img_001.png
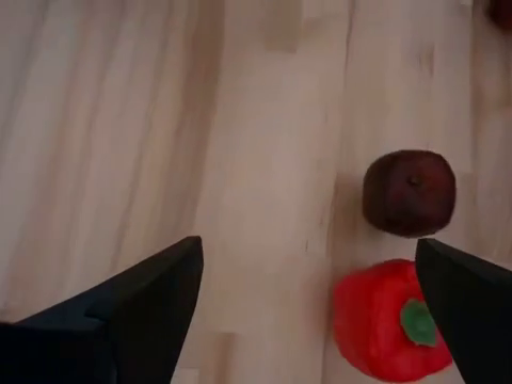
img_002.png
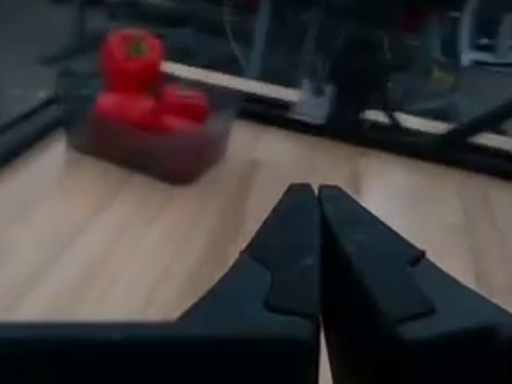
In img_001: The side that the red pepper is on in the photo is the right.
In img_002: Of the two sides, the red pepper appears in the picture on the left.
